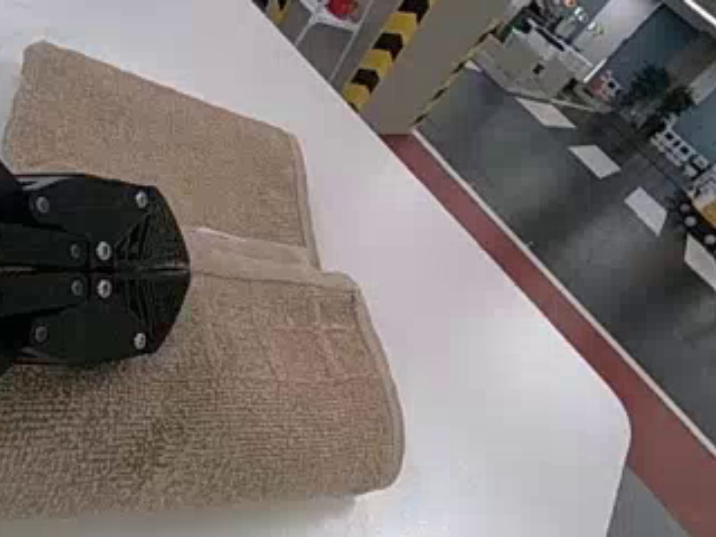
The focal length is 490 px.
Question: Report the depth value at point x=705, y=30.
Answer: about 317.3 inches

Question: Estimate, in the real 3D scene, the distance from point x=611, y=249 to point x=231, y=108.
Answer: about 172.1 inches

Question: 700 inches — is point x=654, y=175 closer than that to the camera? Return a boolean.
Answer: true

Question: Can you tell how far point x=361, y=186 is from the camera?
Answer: about 17.5 inches

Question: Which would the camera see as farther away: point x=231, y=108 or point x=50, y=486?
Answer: point x=231, y=108

